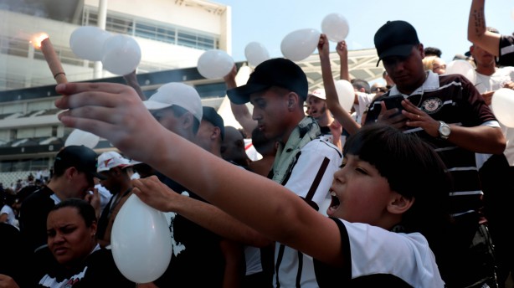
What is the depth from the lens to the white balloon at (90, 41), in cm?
266.6
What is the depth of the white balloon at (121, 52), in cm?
272.1
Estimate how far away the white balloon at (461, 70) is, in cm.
355.9
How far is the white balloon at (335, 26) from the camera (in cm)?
376.8
